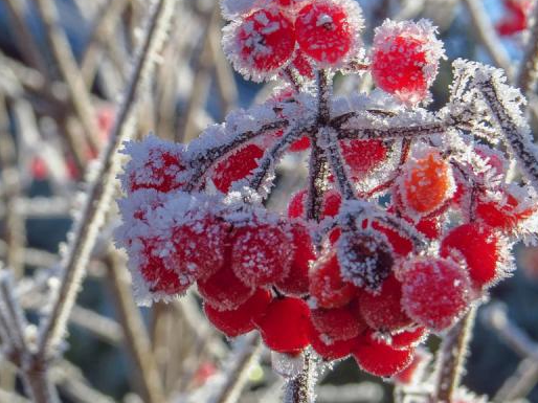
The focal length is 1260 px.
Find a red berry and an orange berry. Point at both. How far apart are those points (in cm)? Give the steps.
Red berry: at (406, 59), depth ≈ 16.9 cm
Orange berry: at (426, 184), depth ≈ 16.3 cm
Offset across the image ≈ 1.7 cm
Depth offset = 16.9 - 16.3 = 0.6 cm
Distance = √(offset across the image² + depth offset²) = √(1.7² + 0.6²) = 1.8 cm
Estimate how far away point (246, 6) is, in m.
0.169
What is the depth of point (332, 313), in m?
0.158
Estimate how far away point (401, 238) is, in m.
0.162
